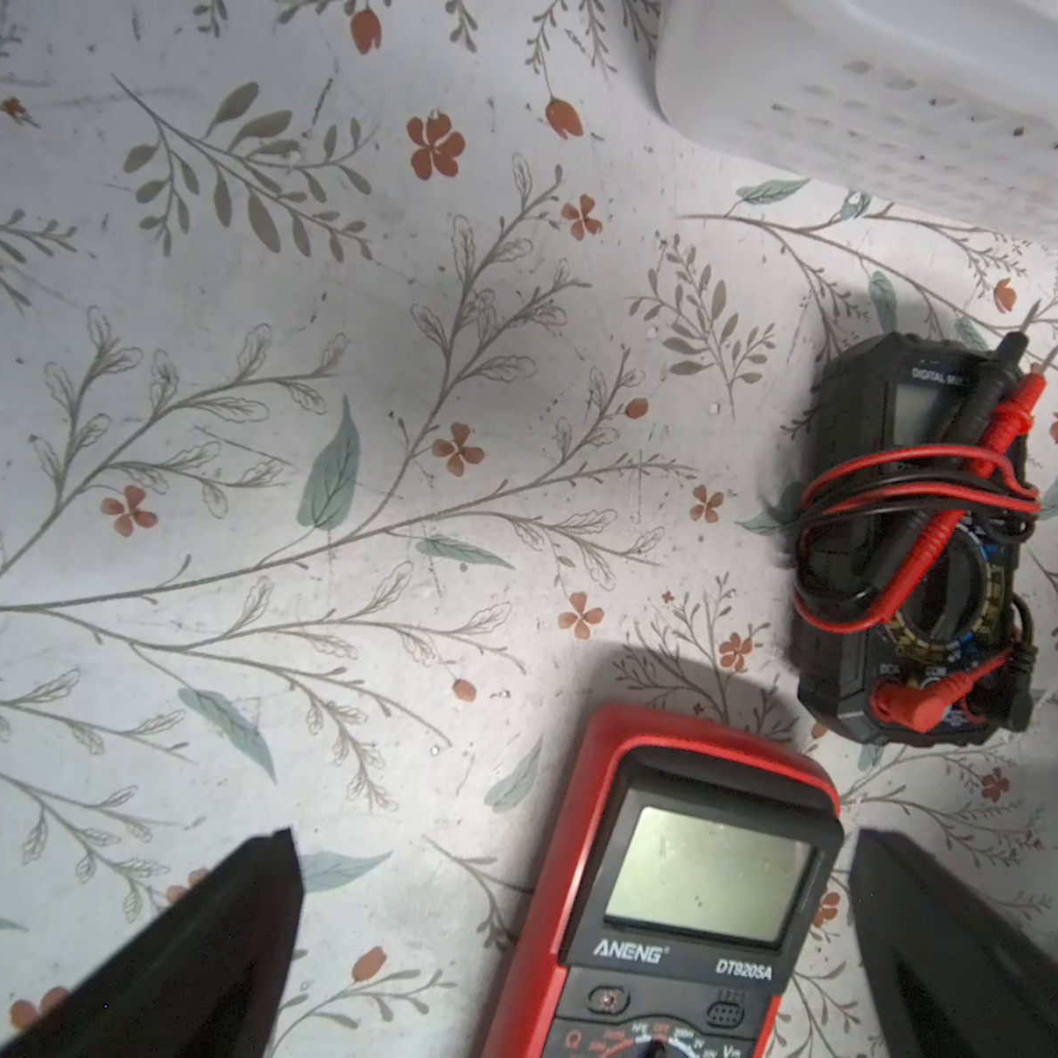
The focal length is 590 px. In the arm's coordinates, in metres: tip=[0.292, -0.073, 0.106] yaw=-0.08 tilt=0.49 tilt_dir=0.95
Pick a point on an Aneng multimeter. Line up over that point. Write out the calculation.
Aneng multimeter: at (692, 915)
Spot straight below the gripper: (487, 684)
Gap right in the image ≈ 0.058 m
Gap up in the image ≈ -0.063 m
Image right, in the arm's axes = (cos(yaw), sin(yaw)) = (cos(-0.08), sin(-0.08)) = (0.997, -0.080)
Image up, in the arm's axes = (-sin(yaw), cos(yaw)) = (0.080, 0.997)
Move = gap right × image right + gap up × image up = 0.058 × (0.997, -0.080) + (-0.063) × (0.080, 0.997) = (0.053, -0.067) m
Goal = tip + move = (0.292, -0.073) + (0.053, -0.067) = (0.345, -0.140) m
Length of the move = √(0.053² + (-0.067)²) = 0.085 m
Already lined up (within 0.02 m)? 0.085 ≥ 0.02, so no
